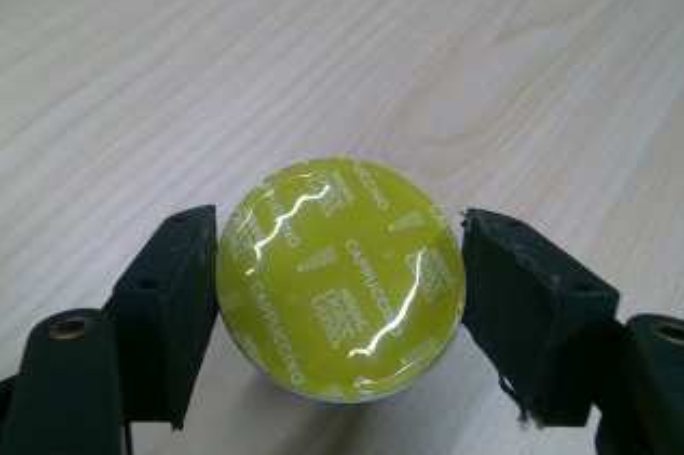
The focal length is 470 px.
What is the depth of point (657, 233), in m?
0.16
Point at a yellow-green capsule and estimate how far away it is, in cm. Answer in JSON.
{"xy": [339, 290], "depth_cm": 8.4}
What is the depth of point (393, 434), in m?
0.12
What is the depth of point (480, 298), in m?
0.09
